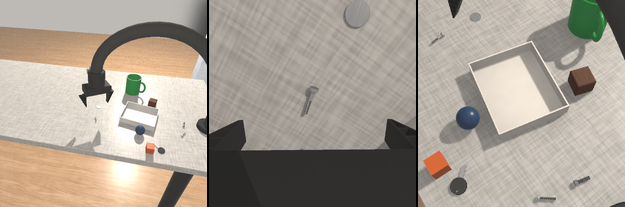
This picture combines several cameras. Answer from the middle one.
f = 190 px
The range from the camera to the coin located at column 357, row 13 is 0.17 metres.
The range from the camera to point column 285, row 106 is 0.21 metres.
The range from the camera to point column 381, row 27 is 0.17 metres.
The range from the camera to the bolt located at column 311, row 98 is 0.19 metres.
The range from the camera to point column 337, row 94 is 0.20 metres.
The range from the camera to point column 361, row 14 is 0.17 metres.
